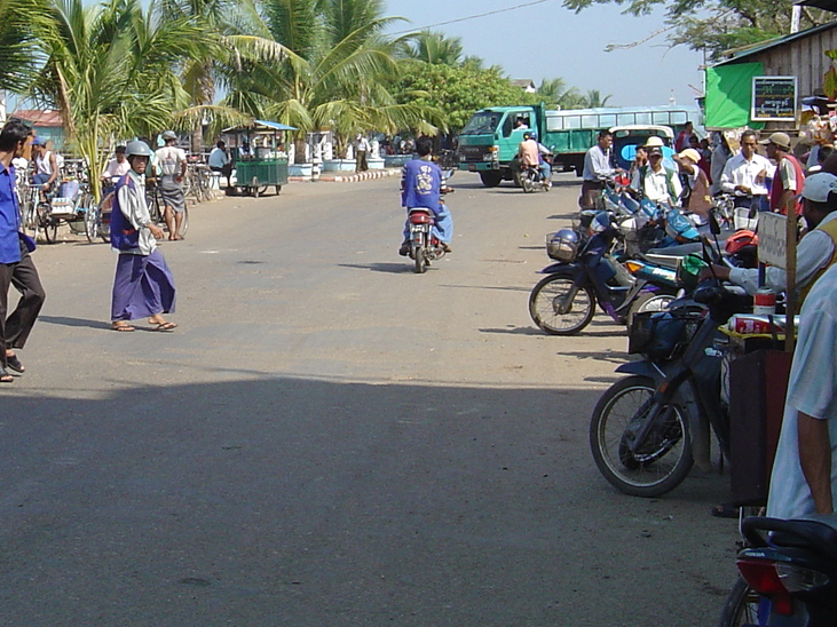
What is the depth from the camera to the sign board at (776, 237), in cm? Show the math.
Edges: (775, 212), (777, 268)
Real size across the line of sight ≈ 23.9 cm
Size in pixels = √((777 - 775)² + (268 - 212)²) = 56 px
Focal length ≈ 1470 px
Distance = focal length · real size / size in pixels = 1470 · 23.9 / 56 = 627.4 cm
